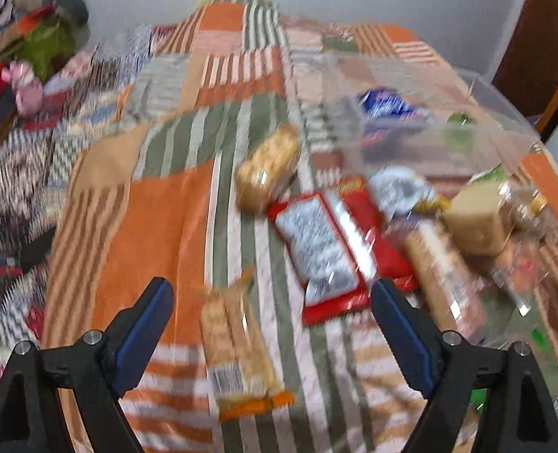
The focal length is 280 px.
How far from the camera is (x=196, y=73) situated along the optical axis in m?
0.483

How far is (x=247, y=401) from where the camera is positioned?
0.150 m

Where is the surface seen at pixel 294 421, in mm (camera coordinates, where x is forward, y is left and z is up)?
(154, -11, -133)

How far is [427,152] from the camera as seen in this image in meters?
0.238

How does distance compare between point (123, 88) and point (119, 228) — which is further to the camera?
point (123, 88)

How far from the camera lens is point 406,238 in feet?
0.635

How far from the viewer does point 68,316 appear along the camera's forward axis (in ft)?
0.633

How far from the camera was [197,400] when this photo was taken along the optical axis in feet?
0.516

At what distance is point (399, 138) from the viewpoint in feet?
0.723

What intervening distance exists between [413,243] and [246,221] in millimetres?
141

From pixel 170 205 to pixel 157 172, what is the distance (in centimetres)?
5.6

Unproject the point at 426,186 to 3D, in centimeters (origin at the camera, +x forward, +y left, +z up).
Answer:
(21.7, -12.9, 3.3)

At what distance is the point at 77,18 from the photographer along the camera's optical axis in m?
0.870

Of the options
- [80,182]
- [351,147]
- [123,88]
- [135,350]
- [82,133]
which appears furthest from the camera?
[123,88]

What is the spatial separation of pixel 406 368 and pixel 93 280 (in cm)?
25.1

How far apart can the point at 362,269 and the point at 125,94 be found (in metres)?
0.569

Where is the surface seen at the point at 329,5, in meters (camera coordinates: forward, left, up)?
(1.204, -0.304, 1.265)

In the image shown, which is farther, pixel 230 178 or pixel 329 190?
pixel 230 178

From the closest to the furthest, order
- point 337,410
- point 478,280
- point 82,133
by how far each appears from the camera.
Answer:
point 337,410, point 478,280, point 82,133

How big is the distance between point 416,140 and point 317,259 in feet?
0.471

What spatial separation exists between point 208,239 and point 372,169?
0.524 feet

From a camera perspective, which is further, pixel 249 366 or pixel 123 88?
pixel 123 88

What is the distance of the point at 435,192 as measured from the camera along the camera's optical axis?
213 millimetres
